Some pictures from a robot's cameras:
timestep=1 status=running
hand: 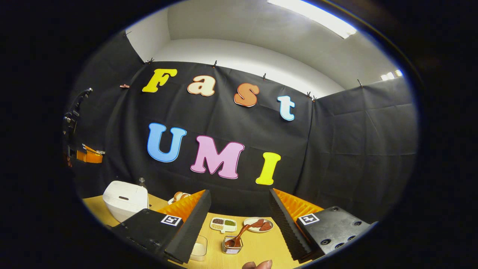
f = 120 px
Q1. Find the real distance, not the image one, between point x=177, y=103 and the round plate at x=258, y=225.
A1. roughly 119.5 centimeters

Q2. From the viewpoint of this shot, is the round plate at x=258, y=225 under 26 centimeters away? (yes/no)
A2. No

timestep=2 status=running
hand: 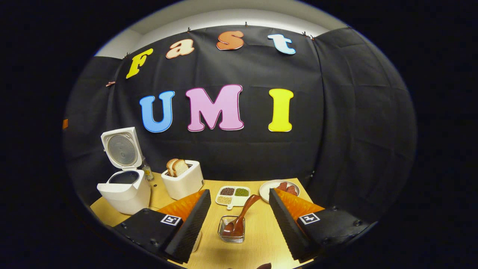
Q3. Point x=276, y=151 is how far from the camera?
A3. 75.2 centimeters from the camera.

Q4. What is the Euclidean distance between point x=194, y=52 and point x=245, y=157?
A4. I'd say 93.4 centimeters.

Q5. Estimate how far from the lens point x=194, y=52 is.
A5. Estimated at 62.0 centimeters.

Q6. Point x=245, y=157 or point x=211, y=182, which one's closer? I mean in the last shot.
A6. I'd say point x=211, y=182.

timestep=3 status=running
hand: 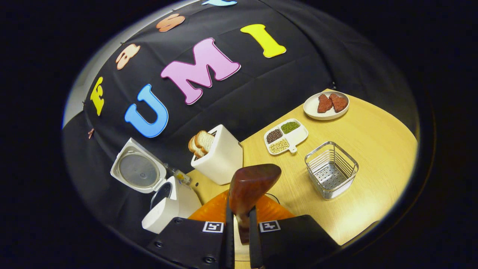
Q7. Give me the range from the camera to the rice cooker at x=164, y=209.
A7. Depth: 20.4 centimeters.

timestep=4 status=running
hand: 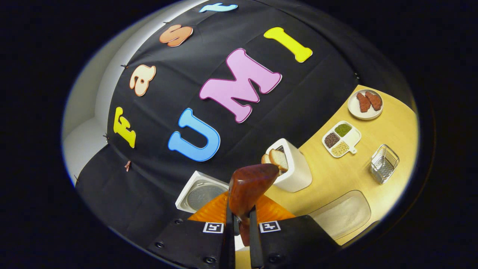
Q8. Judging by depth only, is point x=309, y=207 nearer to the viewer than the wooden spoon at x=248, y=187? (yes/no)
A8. No

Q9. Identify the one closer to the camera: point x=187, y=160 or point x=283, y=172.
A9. Point x=283, y=172 sits closer.

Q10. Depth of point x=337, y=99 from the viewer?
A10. Roughly 53.1 centimeters.

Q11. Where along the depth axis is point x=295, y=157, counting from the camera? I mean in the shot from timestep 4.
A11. About 41.9 centimeters from the camera.

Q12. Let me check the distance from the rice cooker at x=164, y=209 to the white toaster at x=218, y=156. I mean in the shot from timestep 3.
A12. My estimate is 24.6 centimeters.

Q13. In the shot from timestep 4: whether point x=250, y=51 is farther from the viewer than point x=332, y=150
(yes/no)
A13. Yes

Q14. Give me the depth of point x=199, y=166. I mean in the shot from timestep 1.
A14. The camera is 83.2 centimeters from point x=199, y=166.

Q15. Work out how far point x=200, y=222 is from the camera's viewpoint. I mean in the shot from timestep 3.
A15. About 6.2 centimeters from the camera.

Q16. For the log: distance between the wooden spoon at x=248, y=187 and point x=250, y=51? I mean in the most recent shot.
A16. Estimated: 64.9 centimeters.

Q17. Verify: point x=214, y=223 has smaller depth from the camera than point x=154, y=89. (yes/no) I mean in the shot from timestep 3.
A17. Yes

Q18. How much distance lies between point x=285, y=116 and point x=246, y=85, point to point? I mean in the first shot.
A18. roughly 49.7 centimeters

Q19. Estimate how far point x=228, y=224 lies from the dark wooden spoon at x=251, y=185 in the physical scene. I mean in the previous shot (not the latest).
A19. My estimate is 4.3 centimeters.

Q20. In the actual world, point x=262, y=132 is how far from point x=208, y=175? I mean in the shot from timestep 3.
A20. Close to 32.9 centimeters.

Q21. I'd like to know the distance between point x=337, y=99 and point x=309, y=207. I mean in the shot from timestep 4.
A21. Close to 70.0 centimeters.

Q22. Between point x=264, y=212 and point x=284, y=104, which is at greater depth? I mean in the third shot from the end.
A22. My answer is point x=284, y=104.

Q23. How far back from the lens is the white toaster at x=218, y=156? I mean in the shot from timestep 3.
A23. Around 36.6 centimeters.

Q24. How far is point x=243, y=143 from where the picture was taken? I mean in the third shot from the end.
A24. Point x=243, y=143 sits about 74.3 centimeters away.

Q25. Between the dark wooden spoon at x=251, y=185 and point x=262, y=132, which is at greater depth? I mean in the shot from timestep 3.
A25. My answer is point x=262, y=132.

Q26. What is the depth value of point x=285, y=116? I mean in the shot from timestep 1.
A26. The camera is 104.7 centimeters from point x=285, y=116.

